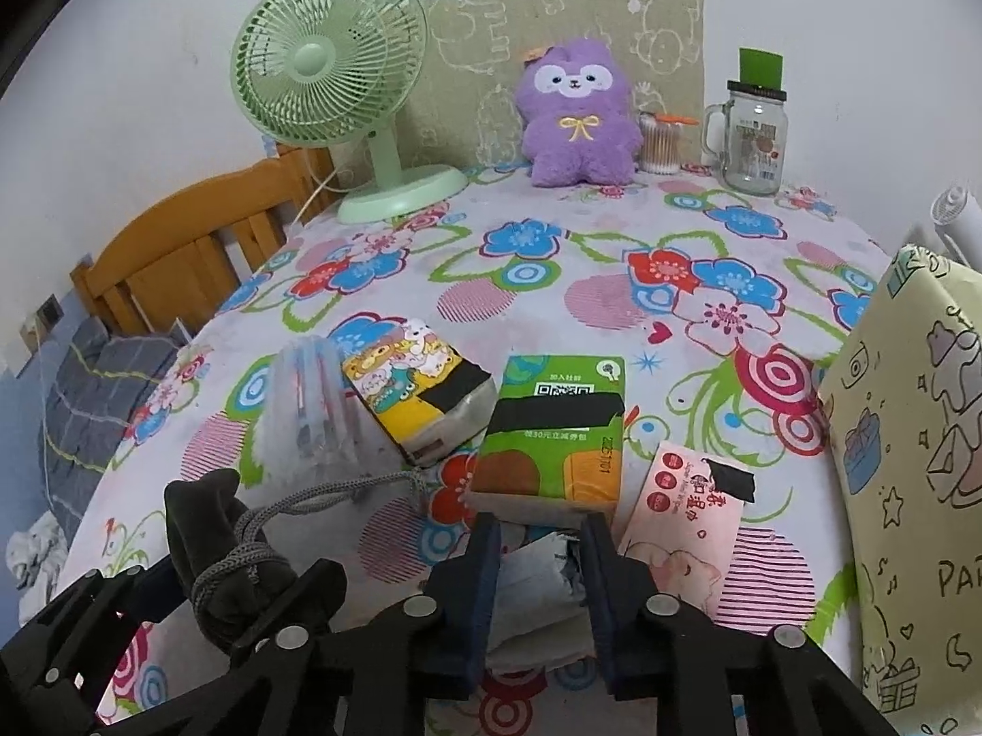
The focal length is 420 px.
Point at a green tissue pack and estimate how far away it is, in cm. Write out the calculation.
Position in the image: (553, 441)
Opposite edges: (485, 436), (621, 443)
Size in pixels = sqrt((621 - 485)^2 + (443 - 436)^2) = 136 px
Physical size ≈ 5.1 cm
Distance = focal length * physical size / size in pixels = 420 * 5.1 / 136 = 15.8 cm
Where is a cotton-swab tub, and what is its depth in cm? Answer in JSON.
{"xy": [658, 141], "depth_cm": 42.4}
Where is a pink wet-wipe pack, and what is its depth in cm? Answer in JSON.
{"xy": [686, 513], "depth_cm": 14.4}
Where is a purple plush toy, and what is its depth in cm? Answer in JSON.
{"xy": [577, 114], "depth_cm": 37.4}
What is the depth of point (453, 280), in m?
0.292
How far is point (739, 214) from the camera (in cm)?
35.7
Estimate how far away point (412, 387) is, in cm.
18.1
